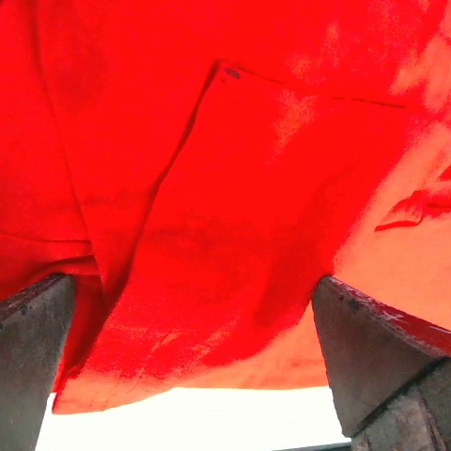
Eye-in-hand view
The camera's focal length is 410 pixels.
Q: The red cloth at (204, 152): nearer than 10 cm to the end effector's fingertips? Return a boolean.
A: true
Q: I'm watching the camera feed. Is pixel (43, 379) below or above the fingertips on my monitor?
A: below
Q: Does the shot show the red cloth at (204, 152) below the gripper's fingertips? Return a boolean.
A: false
